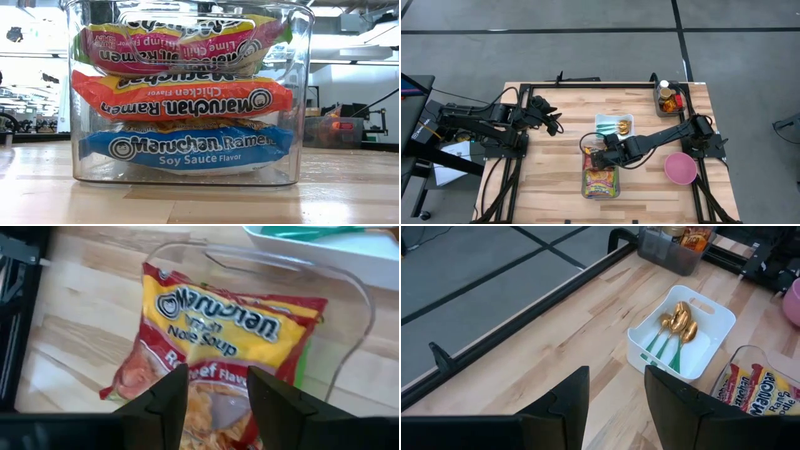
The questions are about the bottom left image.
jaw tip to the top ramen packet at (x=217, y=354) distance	2.0 centimeters
